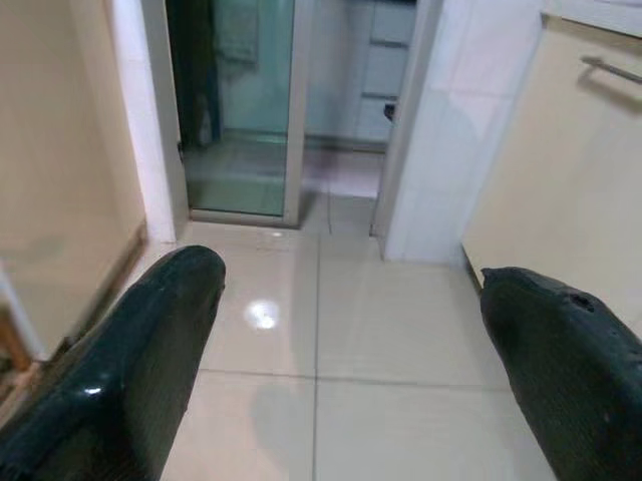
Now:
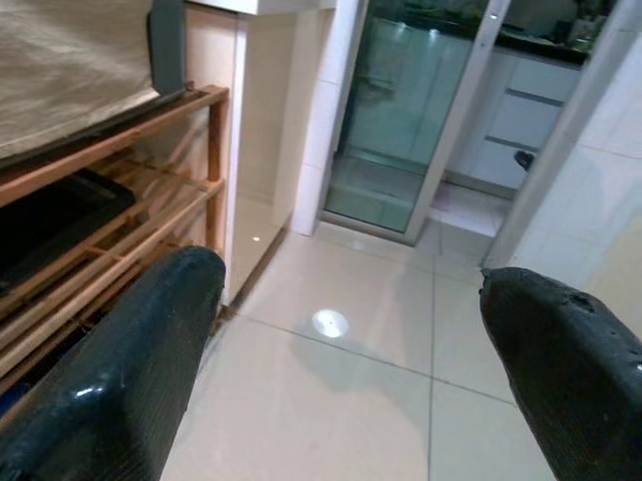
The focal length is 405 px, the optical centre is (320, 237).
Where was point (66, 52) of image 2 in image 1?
out of view
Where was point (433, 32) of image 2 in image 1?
out of view
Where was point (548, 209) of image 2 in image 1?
[413, 164]
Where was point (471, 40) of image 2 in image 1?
out of view
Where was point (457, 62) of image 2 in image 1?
[286, 16]
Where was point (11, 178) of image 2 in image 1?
out of view
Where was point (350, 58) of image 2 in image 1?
[154, 30]
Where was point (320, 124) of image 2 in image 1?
[142, 114]
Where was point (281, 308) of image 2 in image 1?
hidden
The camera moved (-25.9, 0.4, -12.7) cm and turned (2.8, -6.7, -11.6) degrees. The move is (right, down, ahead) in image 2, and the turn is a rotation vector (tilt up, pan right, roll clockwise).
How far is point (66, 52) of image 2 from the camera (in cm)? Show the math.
Same point in image 1: out of view, so can't triangulate
Depth by eye ~ 38.6 cm
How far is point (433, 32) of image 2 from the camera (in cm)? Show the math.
Same point in image 1: out of view, so can't triangulate
Depth by eye ~ 116.4 cm
